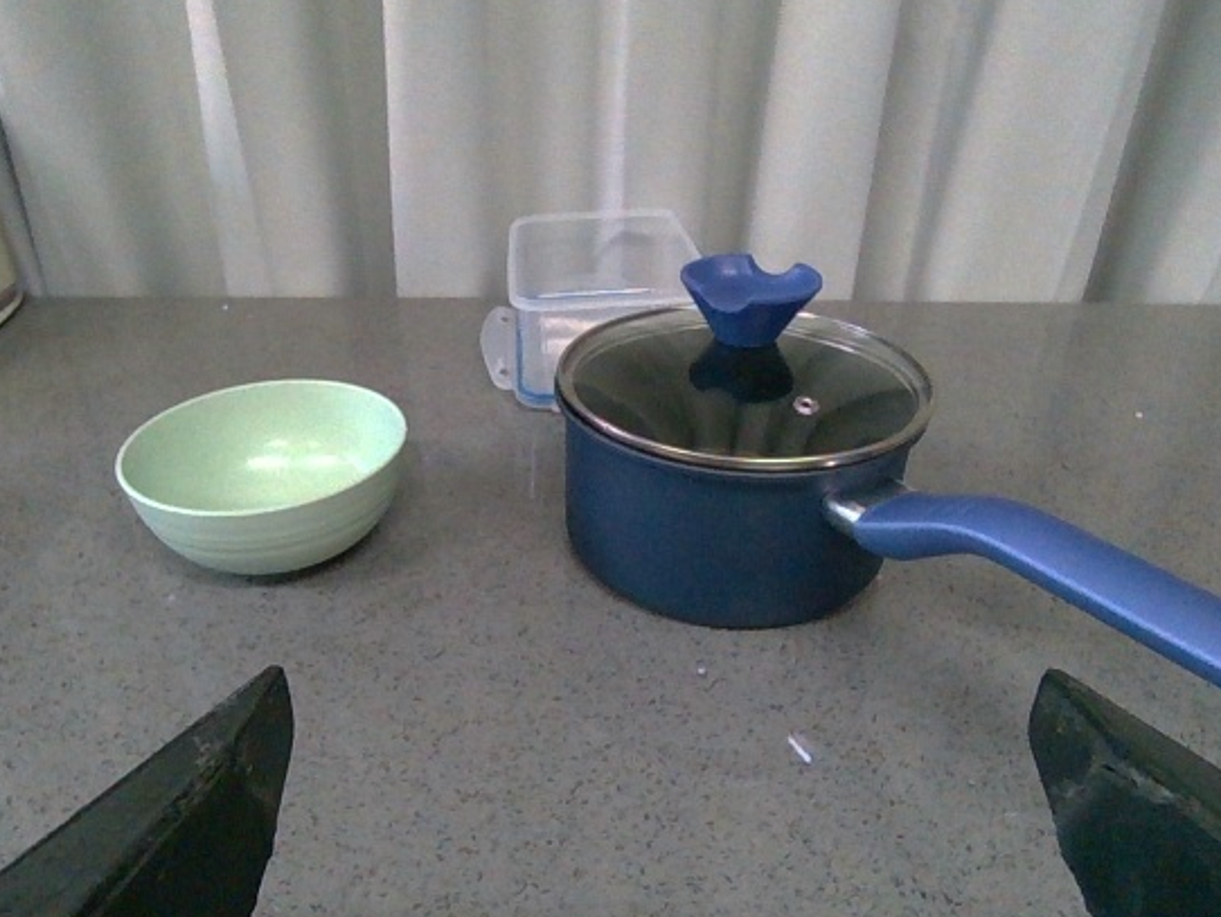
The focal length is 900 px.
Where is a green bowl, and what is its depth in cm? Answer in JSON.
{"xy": [266, 474], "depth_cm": 48.8}
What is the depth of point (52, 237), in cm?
74.6
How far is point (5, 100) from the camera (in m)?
0.684
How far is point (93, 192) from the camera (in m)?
0.726
